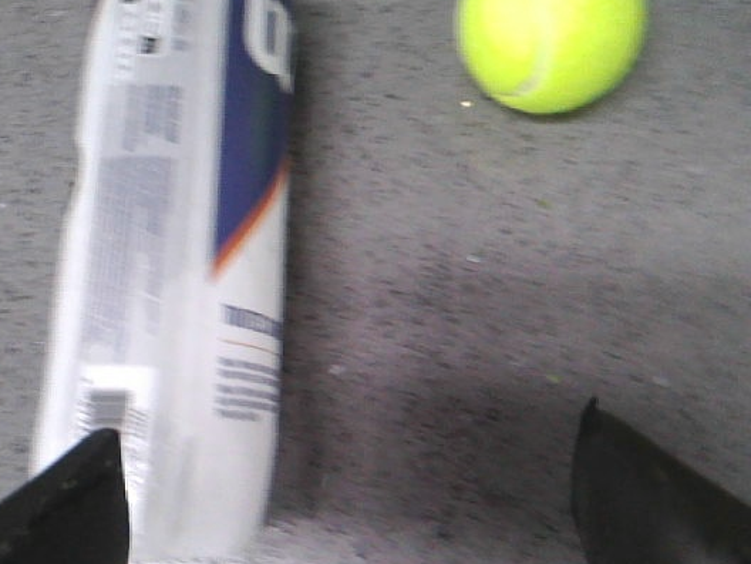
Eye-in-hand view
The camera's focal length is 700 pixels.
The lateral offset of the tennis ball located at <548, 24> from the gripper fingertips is 6.9 cm right.
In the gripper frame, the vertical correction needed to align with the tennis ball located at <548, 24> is 6.8 cm up.
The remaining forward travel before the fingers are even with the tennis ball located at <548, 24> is 16.4 cm.
